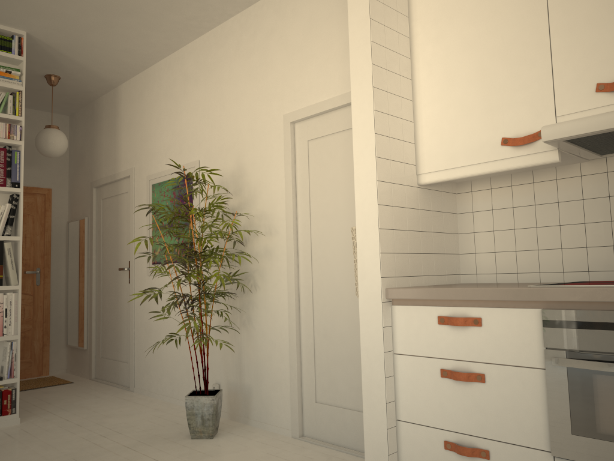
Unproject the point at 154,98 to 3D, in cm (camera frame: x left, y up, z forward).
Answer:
(135, 113, 471)

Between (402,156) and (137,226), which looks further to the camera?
(137,226)

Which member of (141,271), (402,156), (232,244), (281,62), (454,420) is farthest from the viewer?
(141,271)

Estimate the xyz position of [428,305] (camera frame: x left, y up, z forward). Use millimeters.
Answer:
(-457, -295, 1999)

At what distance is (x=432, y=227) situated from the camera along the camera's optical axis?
7.79 feet

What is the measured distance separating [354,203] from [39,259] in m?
4.23

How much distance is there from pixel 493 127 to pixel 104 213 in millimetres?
4386

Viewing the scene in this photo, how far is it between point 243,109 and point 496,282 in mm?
2192

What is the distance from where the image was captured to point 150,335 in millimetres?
4579

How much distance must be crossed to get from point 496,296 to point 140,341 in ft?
12.1

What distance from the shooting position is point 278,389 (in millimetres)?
3388

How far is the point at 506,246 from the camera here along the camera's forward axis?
2359 millimetres

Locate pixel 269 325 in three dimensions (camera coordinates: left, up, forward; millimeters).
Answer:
(245, -647, 3477)

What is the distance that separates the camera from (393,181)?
7.20 ft

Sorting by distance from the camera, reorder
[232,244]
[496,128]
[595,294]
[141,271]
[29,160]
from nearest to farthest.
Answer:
1. [595,294]
2. [496,128]
3. [232,244]
4. [141,271]
5. [29,160]

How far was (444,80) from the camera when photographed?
2.24 m

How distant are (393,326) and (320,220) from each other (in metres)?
1.24

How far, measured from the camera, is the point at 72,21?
392cm

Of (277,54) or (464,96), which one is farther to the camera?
(277,54)

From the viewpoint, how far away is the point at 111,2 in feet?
12.0

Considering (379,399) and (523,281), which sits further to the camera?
(523,281)

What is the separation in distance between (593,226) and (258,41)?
251cm

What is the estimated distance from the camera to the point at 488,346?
1.81 m
